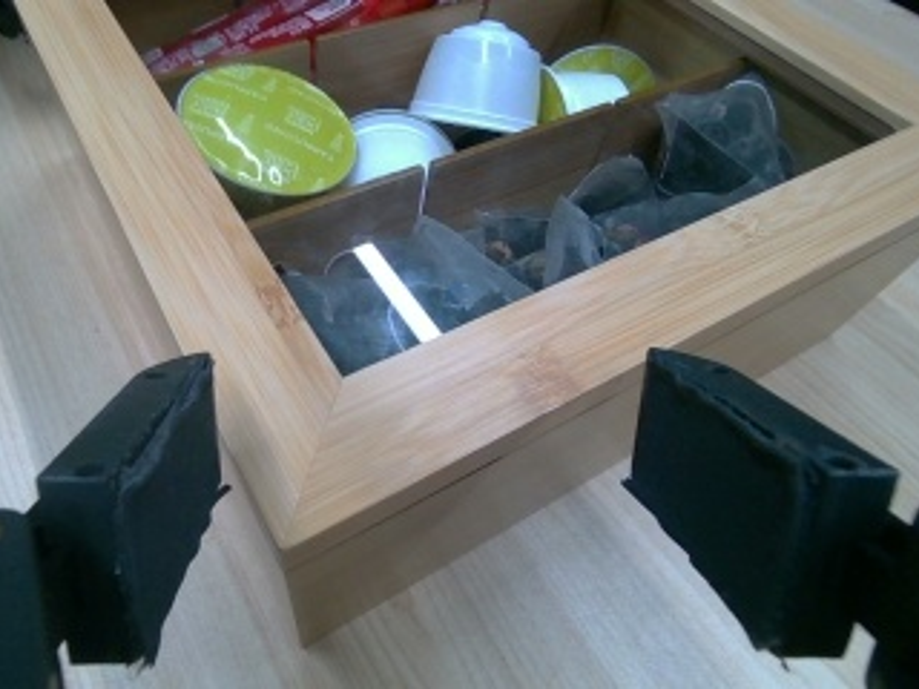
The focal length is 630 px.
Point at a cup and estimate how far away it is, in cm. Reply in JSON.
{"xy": [478, 87], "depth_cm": 20.5}
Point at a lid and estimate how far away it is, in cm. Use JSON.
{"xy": [268, 130], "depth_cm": 18.0}
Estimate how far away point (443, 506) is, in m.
0.132
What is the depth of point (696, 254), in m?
0.147
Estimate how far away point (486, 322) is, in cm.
13.2
